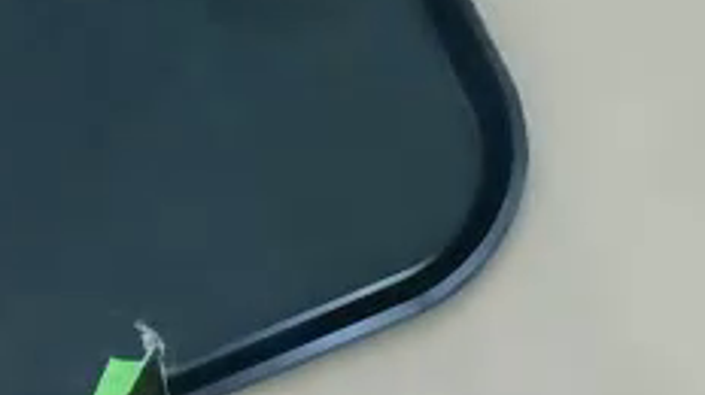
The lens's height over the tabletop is 336 mm.
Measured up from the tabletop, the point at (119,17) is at 0 mm.
